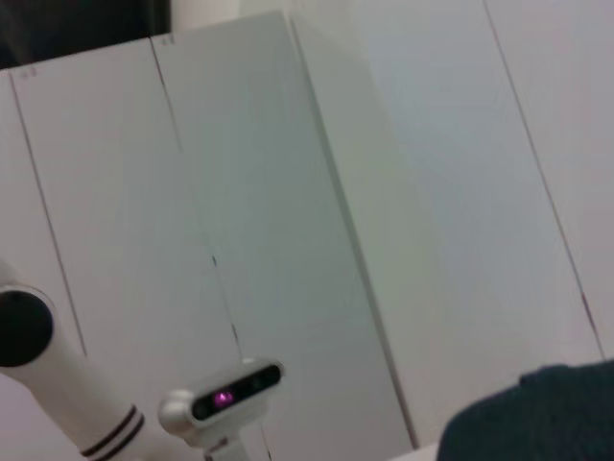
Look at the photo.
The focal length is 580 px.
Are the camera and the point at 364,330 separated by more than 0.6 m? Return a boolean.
True
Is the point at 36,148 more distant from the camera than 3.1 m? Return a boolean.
False
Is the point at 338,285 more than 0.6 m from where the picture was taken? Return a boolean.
True
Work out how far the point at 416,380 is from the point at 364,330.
0.18 m.
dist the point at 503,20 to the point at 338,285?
0.77 m.
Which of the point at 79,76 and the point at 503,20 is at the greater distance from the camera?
The point at 79,76.
